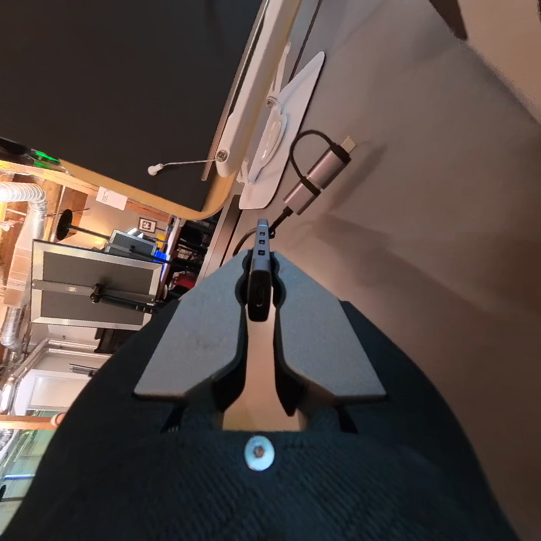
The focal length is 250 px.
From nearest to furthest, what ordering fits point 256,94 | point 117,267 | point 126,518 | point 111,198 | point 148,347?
point 126,518 → point 148,347 → point 256,94 → point 117,267 → point 111,198

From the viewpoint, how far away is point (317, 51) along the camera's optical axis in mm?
384

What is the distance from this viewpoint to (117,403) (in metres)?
0.06

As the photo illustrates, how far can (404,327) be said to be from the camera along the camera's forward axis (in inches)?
5.52

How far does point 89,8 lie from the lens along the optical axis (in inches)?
12.24

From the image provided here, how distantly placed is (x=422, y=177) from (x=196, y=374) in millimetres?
169

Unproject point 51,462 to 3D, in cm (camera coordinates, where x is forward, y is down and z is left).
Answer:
(4.9, 3.9, 4.5)

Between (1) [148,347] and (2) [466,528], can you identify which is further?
(1) [148,347]

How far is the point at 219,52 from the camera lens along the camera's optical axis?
285 mm

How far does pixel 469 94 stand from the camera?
15.0 centimetres

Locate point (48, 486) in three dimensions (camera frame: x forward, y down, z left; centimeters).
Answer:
(4.6, 4.1, 4.3)

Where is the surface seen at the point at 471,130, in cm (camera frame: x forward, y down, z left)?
(14.3, -7.5, -10.8)

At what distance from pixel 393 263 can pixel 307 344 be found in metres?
0.11

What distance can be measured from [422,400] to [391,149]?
0.596 feet

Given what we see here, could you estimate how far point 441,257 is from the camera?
0.442ft

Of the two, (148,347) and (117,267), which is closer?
(148,347)

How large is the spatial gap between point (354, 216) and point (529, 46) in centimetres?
12.4

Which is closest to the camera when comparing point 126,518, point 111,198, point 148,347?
point 126,518

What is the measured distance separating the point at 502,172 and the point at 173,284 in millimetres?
3832

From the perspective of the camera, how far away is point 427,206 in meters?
0.15

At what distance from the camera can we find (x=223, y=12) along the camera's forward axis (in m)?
0.28

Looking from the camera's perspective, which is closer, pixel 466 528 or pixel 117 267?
pixel 466 528

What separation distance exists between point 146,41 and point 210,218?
1509 millimetres
